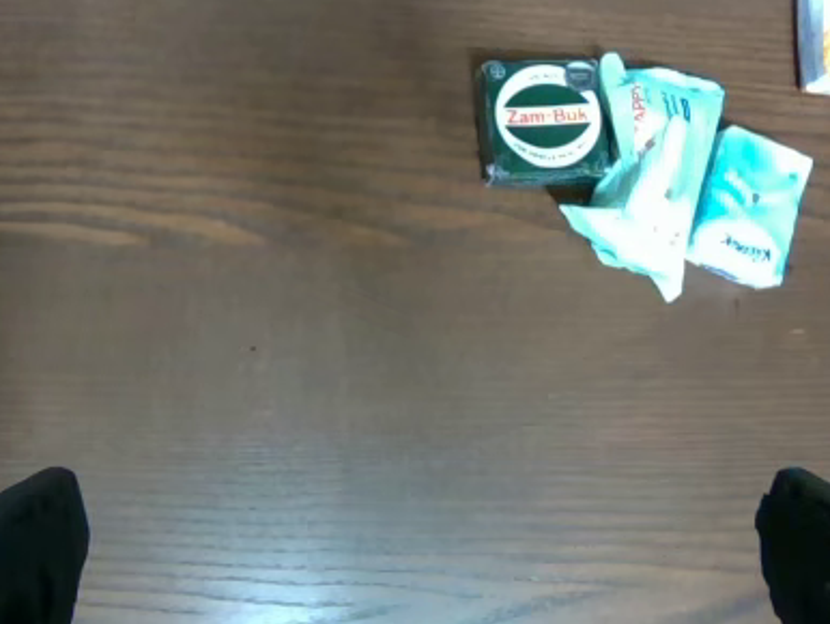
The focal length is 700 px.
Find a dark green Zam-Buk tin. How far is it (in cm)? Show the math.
Location: (547, 143)
Opposite edges: (480, 122), (603, 122)
Span in the image = 603 - 480 = 123 px
Physical span: about 6.4 cm
Depth = focal length * physical span / span in the image = 700 * 6.4 / 123 = 36.4 cm
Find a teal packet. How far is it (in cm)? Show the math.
Location: (757, 183)
Opposite edges: (732, 279), (767, 139)
Span in the image = sqrt((767 - 732)^2 + (279 - 139)^2) = 144 px
Physical span: about 7.8 cm
Depth = focal length * physical span / span in the image = 700 * 7.8 / 144 = 37.9 cm
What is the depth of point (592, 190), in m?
0.383
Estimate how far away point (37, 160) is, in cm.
35.8
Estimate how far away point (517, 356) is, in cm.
36.7
